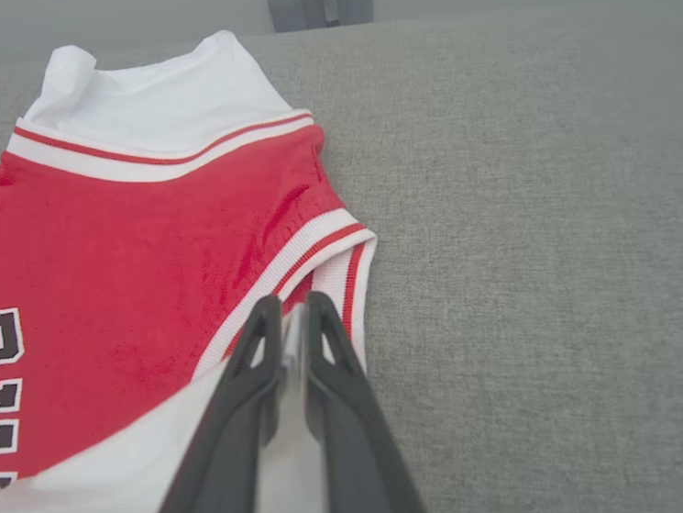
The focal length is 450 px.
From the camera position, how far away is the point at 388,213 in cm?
18.5

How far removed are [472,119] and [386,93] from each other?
0.043 metres

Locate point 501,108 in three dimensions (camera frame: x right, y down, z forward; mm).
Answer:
(71, -66, 212)

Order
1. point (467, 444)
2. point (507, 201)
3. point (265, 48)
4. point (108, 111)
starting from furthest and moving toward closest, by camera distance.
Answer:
1. point (265, 48)
2. point (108, 111)
3. point (507, 201)
4. point (467, 444)

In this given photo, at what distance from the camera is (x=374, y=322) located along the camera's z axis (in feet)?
0.528

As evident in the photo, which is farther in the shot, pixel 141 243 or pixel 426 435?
pixel 141 243

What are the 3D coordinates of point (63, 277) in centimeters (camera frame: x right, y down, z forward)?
(-11.5, 0.9, 17.6)

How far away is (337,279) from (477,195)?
0.223 ft

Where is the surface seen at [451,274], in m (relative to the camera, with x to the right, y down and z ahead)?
(0.039, 0.007, 0.169)

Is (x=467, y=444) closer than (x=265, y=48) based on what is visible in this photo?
Yes

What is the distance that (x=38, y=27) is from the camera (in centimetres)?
52.7

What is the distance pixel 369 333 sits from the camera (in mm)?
159

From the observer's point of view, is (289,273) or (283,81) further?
(283,81)

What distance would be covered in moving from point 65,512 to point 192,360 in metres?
0.059

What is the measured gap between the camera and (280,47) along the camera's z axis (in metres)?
0.264

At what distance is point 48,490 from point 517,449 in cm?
13.4

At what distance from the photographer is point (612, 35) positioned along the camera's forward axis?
0.774 feet

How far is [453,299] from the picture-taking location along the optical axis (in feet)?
0.538

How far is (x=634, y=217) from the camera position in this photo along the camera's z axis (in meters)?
0.177

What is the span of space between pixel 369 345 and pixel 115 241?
112 mm

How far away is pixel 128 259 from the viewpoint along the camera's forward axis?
0.578 feet

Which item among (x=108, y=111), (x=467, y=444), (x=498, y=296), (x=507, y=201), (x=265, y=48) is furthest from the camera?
(x=265, y=48)

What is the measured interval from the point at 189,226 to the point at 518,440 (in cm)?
13.8
